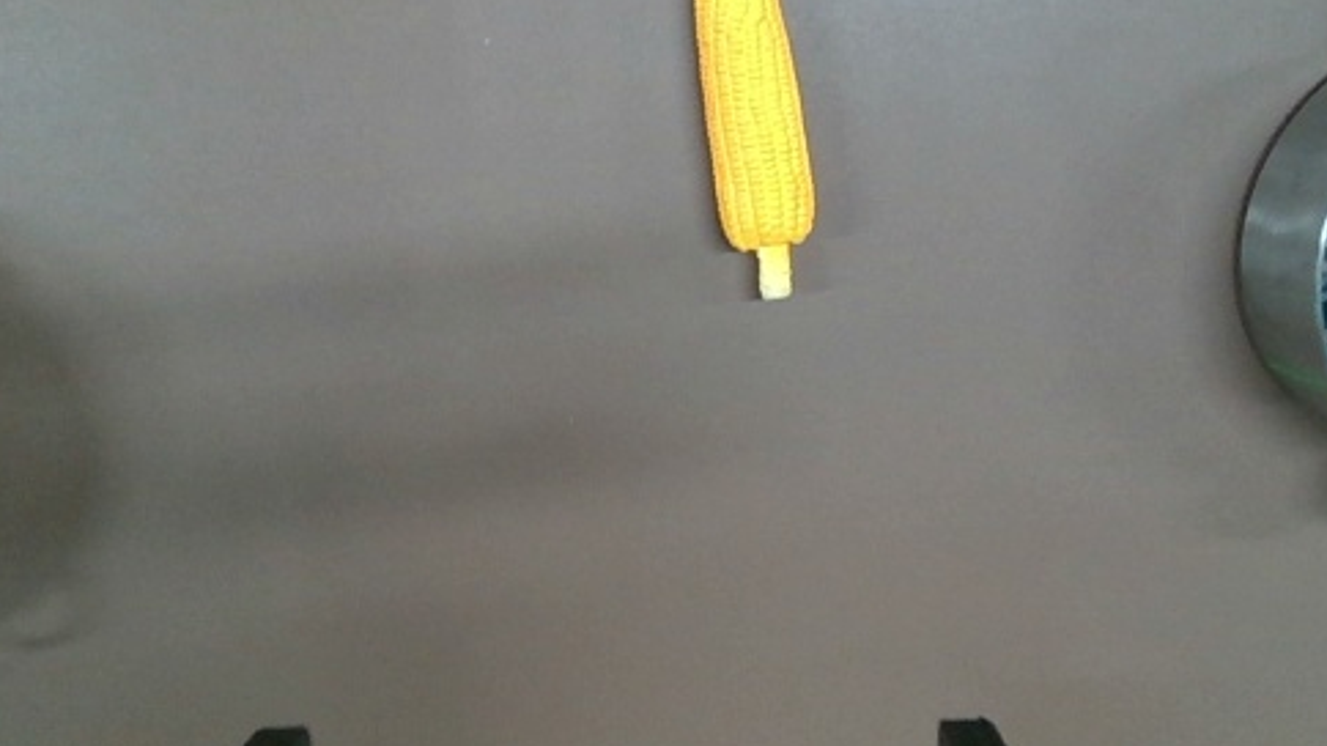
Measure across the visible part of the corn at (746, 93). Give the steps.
Actual size ≈ 4.7 cm
Endpoints: (705, 99), (797, 86)
Size in pixels = √((797 - 705)² + (99 - 86)²) = 93 px
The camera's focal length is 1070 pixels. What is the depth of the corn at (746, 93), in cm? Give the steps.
Distance = focal length × actual size / size in pixels = 1070 × 4.7 / 93 = 54.1 cm
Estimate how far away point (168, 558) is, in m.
0.628
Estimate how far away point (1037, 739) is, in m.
0.658
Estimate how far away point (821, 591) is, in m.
0.634
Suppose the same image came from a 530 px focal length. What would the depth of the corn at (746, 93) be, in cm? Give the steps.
Distance = focal length × actual size / size in pixels = 530 × 4.7 / 93 = 26.8 cm
